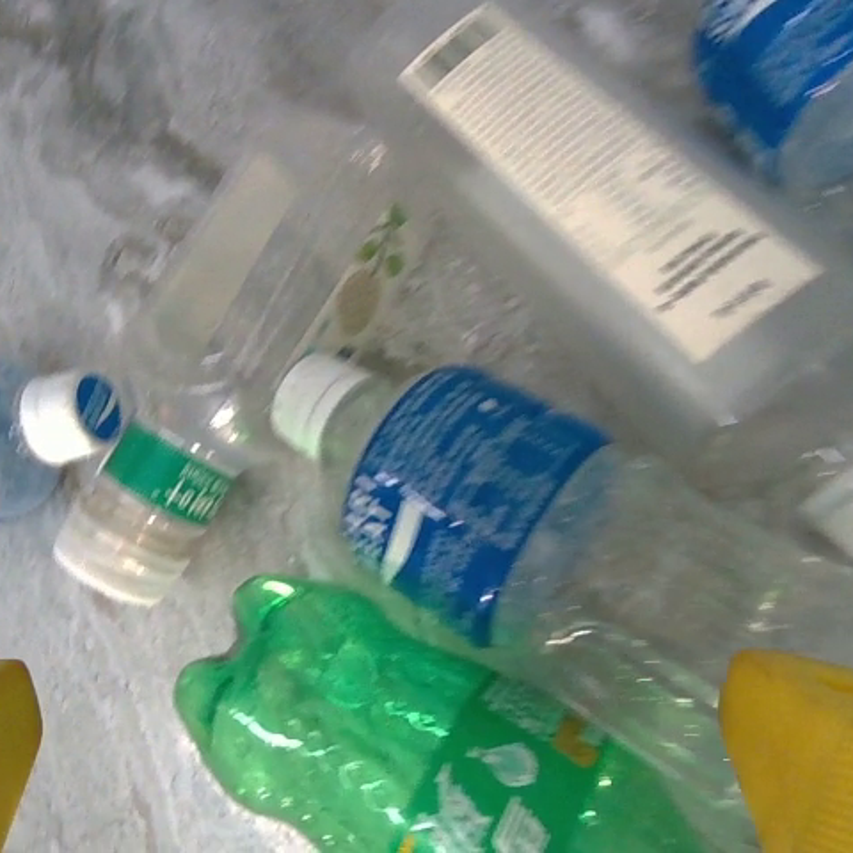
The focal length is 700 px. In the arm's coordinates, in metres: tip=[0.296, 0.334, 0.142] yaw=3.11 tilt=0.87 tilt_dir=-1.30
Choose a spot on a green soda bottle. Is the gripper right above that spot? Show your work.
Green soda bottle: pixel (407, 749)
Going straight down, the gripper lands at: (486, 692)
Gap right in the image ≈ -0.016 m
Gap up in the image ≈ -0.011 m
Image right, in the arm's axes = (cos(yaw), sin(yaw)) = (cos(3.11), sin(3.11)) = (-1.000, 0.032)
Image up, in the arm's axes = (-sin(yaw), cos(yaw)) = (-0.032, -1.000)
Move = gap right × image right + gap up × image up = -0.016 × (-1.000, 0.032) + (-0.011) × (-0.032, -1.000) = (0.016, 0.010) m
Goal = tip + move = (0.296, 0.334) + (0.016, 0.010) = (0.312, 0.344) m
Distance to move = √(0.016² + 0.010²) = 0.019 m
Lined up (within 0.02 m)? 0.019 < 0.02, so yes
